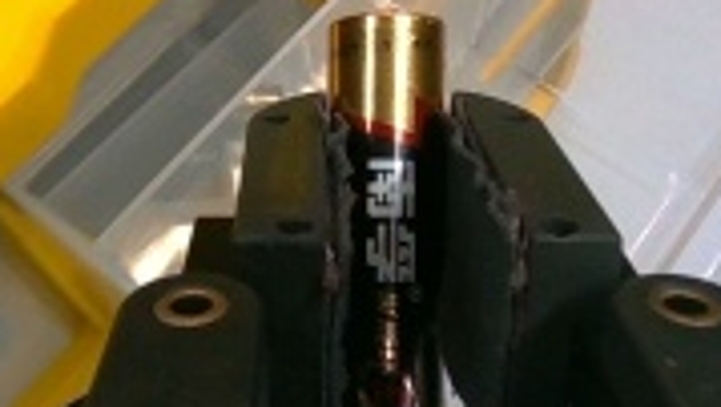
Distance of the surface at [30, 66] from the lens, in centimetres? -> about 11.8 centimetres
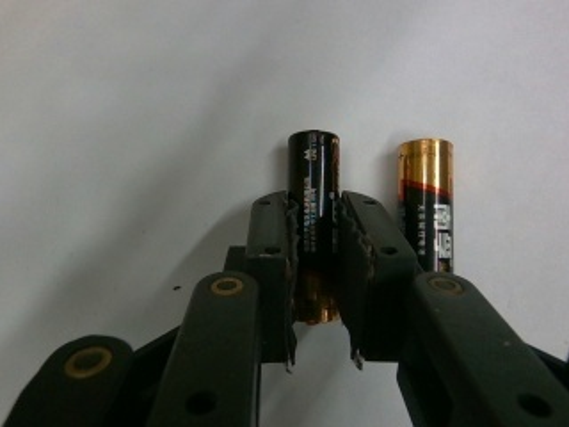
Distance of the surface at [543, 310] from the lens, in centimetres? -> about 11.1 centimetres
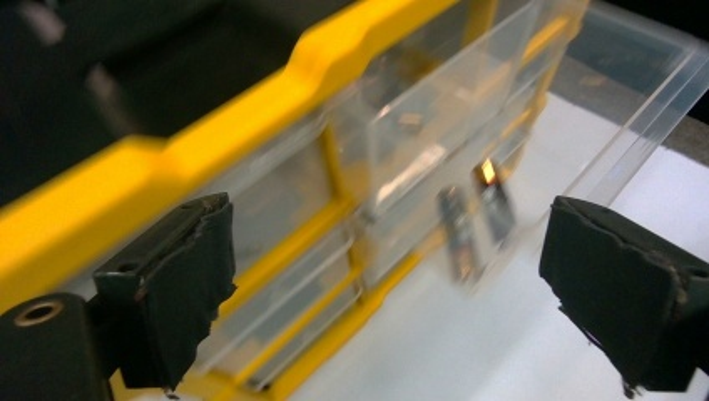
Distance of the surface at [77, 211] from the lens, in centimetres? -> about 9.7 centimetres
